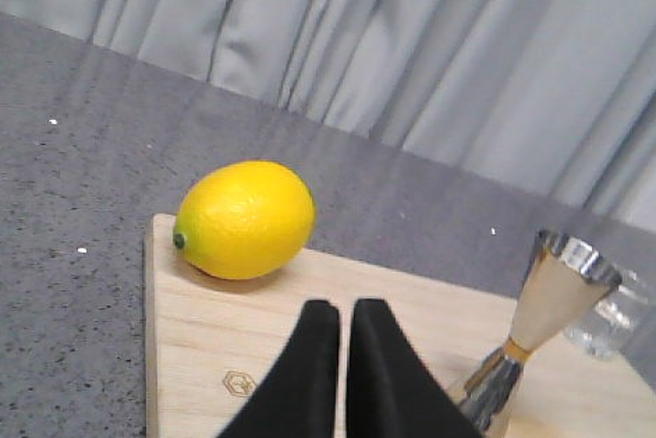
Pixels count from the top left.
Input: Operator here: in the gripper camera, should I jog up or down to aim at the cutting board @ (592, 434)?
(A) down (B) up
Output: A
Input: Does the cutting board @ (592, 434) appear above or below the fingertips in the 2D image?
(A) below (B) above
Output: A
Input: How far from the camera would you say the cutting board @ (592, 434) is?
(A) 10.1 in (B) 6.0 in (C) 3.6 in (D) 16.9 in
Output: D
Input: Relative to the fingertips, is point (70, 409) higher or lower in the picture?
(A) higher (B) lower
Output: B
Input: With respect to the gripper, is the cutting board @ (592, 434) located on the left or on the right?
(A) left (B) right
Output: B
